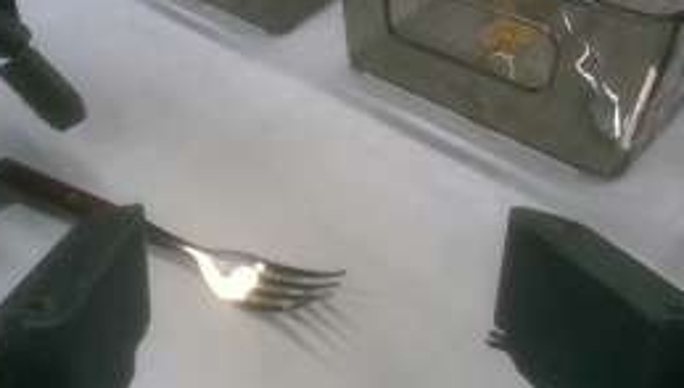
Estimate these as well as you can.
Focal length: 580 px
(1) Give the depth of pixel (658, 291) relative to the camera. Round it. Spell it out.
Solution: Eight centimetres.
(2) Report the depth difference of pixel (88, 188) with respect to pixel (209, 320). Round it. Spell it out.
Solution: Six centimetres.
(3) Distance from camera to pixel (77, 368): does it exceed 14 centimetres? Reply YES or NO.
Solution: NO.
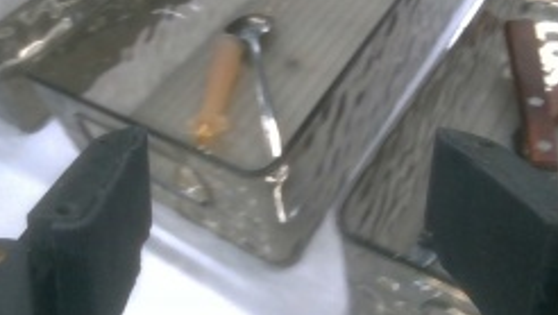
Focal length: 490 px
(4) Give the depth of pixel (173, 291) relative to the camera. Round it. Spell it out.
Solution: Twenty-four centimetres.
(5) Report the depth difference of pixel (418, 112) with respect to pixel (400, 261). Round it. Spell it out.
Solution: Five centimetres.
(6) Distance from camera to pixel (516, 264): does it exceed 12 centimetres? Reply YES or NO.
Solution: NO.
